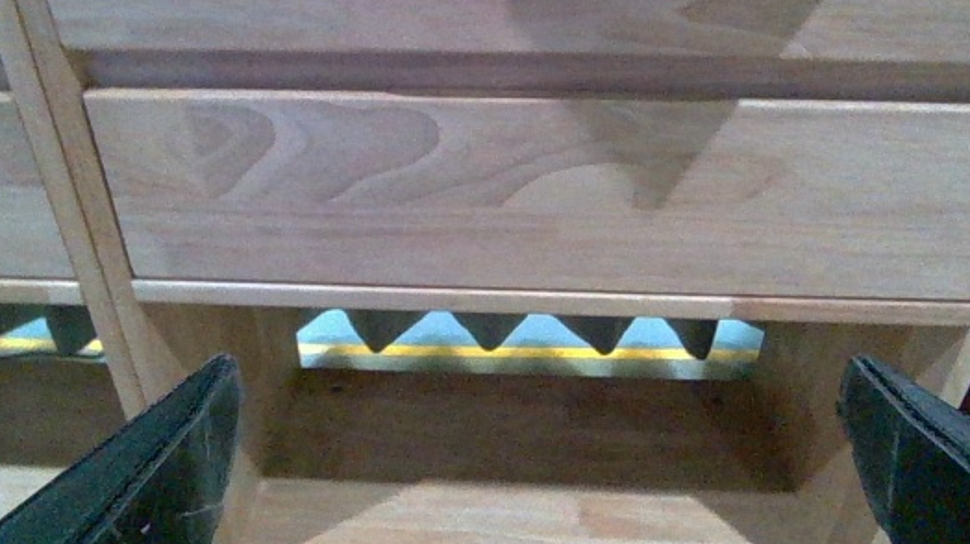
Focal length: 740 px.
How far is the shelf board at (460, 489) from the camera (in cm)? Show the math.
Real span ~ 56.3 cm
Endpoints: (264, 481), (795, 503)
Span in the image = sqrt((795 - 264)**2 + (503 - 481)**2) = 531 px
Depth = focal length * real span / span in the image = 740 * 56.3 / 531 = 78.5 cm
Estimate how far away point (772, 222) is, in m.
0.441
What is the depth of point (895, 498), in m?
0.089
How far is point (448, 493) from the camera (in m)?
0.780
